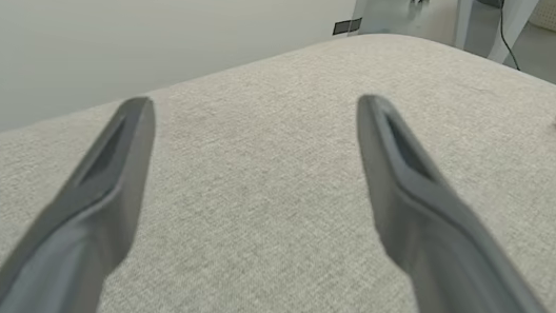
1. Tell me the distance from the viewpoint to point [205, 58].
61.4 cm.
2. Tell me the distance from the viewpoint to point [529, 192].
30.6 cm.
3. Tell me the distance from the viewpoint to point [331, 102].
36.7 cm.
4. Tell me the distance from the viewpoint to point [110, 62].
52.1 cm.
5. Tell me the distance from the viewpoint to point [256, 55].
67.6 cm.
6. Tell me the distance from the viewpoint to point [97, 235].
7.6 cm.
